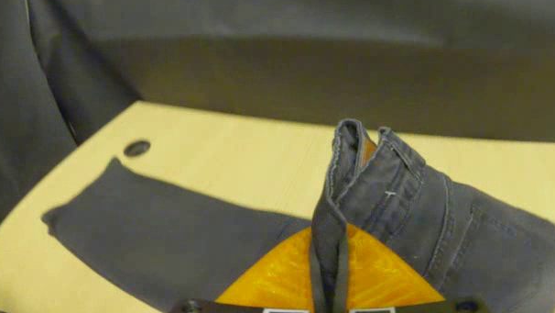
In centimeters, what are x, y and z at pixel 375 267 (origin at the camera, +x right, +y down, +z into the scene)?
(3.5, 5.0, 10.2)

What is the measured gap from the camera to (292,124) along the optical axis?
480 mm

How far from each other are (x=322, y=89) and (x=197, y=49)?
8.50 inches

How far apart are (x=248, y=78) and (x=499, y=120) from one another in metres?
0.413

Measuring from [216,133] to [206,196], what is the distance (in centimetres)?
15.6

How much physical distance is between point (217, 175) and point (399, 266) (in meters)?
0.328

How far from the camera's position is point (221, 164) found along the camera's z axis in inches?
16.59

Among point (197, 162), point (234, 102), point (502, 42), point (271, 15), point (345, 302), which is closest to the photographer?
point (345, 302)

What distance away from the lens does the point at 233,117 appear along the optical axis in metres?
0.525

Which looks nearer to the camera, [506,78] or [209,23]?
[506,78]

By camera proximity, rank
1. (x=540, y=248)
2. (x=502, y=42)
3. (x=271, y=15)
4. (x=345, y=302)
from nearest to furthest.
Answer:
(x=345, y=302) < (x=540, y=248) < (x=502, y=42) < (x=271, y=15)

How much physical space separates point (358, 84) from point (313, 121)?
0.363 feet

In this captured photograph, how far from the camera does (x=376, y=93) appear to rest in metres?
0.404

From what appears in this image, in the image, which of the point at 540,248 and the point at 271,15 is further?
the point at 271,15

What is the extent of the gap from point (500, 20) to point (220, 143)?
1.475 ft

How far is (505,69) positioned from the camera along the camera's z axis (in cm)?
29.5

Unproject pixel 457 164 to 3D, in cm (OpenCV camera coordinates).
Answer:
(23.7, 2.1, 34.3)

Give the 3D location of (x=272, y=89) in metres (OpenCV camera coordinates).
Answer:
(-0.010, -0.121, 0.465)

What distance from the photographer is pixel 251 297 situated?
0.088m

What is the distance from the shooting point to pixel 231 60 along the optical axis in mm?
442

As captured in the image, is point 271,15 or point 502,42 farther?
point 271,15

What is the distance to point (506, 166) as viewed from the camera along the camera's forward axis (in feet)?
1.043

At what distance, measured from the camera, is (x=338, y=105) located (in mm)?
446
